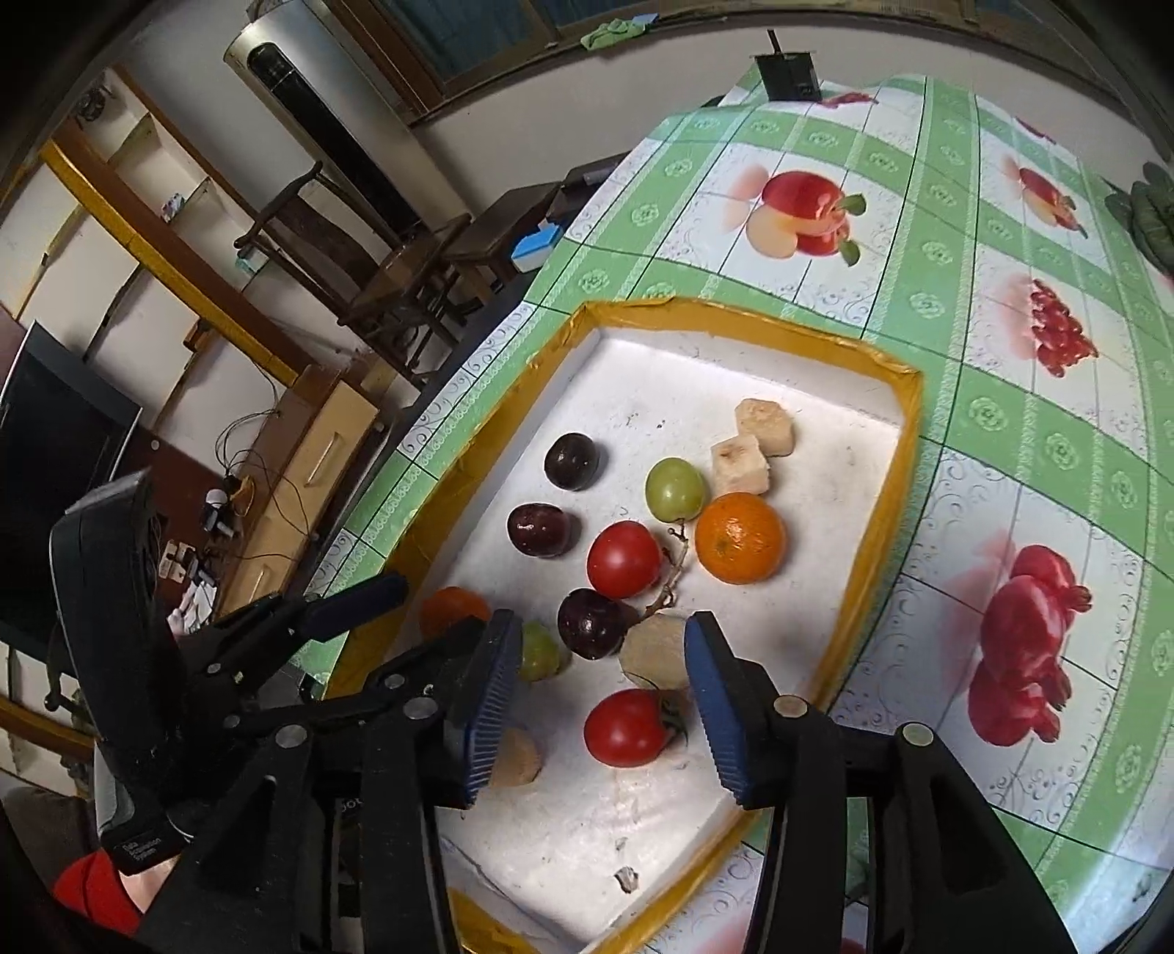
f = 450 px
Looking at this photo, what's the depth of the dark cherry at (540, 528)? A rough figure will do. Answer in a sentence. The dark cherry at (540, 528) has a depth from the camera of 202 mm.
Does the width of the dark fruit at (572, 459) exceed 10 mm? Yes.
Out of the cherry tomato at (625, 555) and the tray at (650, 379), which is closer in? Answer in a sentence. Of the cherry tomato at (625, 555) and the tray at (650, 379), nearest the camera position is the cherry tomato.
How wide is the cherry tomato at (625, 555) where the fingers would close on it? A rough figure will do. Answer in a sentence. The true width of the cherry tomato at (625, 555) is 31 mm.
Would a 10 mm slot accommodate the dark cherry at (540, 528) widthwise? No.
